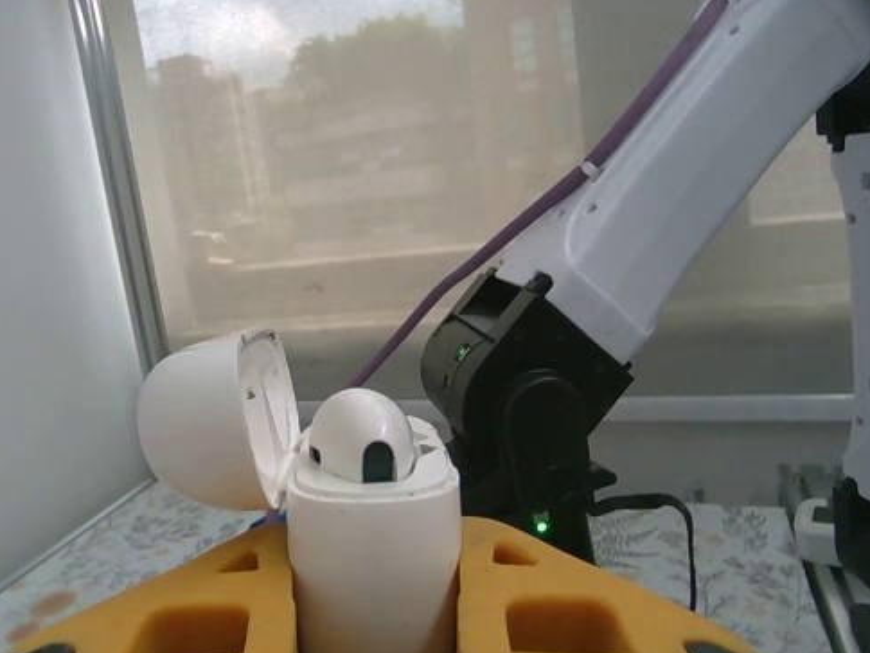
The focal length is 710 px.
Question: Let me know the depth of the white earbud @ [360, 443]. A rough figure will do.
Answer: 8 centimeters

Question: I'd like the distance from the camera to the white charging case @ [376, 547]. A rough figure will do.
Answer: 7 centimeters

